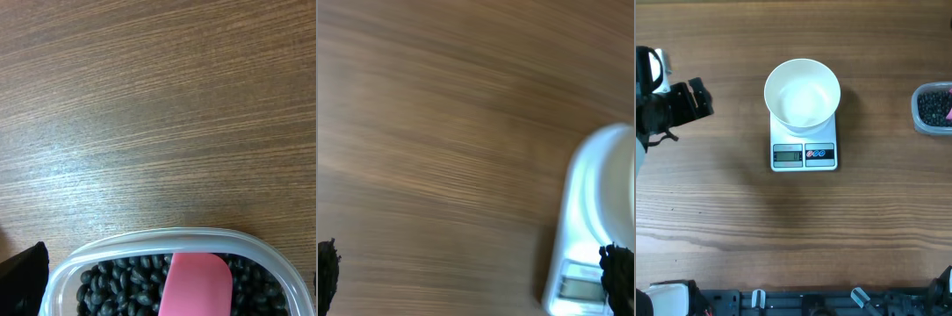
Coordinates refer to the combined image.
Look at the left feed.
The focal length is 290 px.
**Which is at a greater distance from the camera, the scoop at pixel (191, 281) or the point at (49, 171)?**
That's the point at (49, 171).

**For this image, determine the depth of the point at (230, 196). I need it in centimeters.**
Looks like 21.5 cm.

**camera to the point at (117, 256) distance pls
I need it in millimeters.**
About 171 mm.

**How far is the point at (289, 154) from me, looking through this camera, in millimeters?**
Around 199 mm.

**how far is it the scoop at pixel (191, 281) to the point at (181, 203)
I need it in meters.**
~0.086 m

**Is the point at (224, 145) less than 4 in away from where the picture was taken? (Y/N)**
N

